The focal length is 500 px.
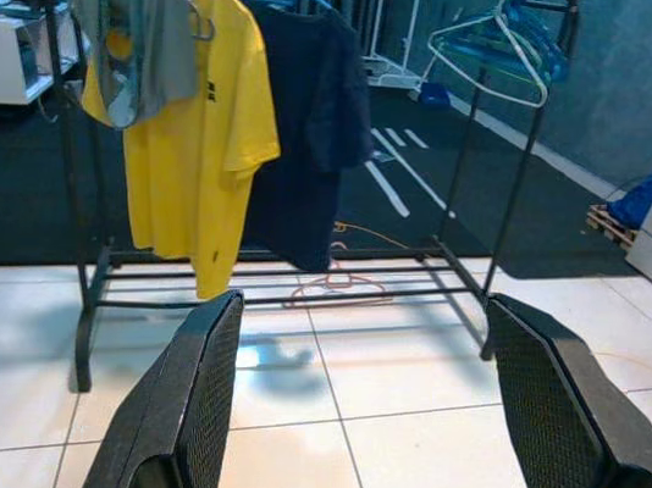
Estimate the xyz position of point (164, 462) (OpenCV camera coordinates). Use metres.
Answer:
(-0.023, 0.031, 0.067)

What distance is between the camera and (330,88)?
788 mm

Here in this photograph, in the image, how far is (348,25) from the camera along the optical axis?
0.760 meters

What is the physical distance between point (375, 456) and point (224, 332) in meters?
0.905

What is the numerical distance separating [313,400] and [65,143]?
67.0cm

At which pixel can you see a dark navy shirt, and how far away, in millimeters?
(305, 140), 846 millimeters

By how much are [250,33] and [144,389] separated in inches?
29.04

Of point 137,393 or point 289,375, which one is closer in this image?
point 137,393

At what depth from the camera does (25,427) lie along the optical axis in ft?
2.898

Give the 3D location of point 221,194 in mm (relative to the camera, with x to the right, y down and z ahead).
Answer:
(-186, -88, 868)

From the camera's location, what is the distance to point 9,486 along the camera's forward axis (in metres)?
0.797

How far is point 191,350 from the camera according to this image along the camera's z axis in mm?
84

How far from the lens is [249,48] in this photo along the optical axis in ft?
2.411

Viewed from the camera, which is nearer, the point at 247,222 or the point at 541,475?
the point at 541,475

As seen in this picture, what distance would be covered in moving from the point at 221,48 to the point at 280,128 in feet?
0.541

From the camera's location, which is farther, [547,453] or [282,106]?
[282,106]

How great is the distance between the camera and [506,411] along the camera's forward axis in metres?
0.102

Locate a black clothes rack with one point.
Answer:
(521,167)

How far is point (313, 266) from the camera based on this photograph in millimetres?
1010
